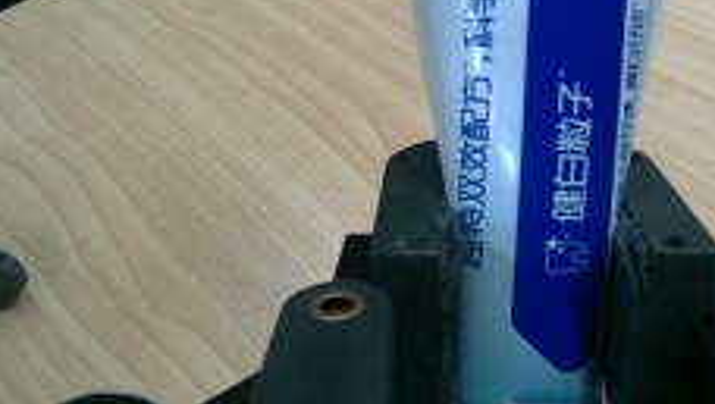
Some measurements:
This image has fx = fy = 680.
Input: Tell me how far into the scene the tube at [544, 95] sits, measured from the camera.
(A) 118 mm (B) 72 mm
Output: B
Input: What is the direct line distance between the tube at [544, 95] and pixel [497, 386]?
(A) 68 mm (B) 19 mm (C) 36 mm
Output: C
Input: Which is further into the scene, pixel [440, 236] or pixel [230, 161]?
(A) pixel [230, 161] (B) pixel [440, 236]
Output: A
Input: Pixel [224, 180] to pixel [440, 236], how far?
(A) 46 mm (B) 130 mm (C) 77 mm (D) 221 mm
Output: D
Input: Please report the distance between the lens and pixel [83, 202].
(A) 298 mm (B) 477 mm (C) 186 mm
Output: A
